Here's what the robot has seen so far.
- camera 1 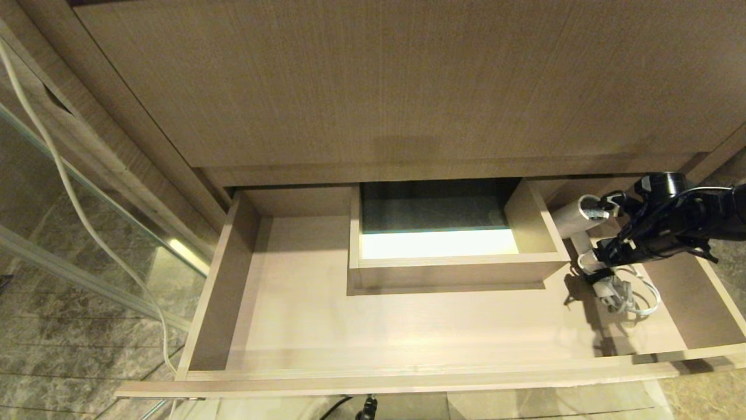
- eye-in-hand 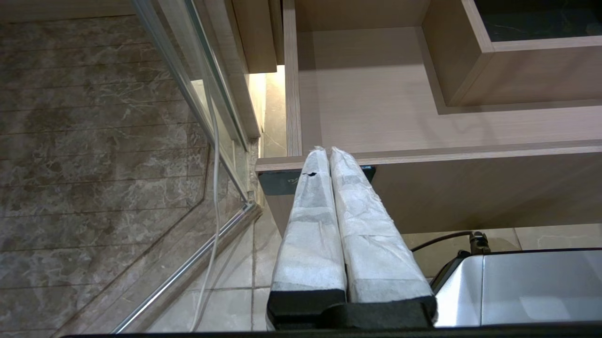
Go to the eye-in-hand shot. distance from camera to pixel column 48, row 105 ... 28.4 inches
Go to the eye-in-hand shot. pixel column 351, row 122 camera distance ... 17.8 inches
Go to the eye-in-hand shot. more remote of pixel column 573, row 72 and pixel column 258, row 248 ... pixel column 258, row 248
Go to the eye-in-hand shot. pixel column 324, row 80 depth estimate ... 19.2 inches
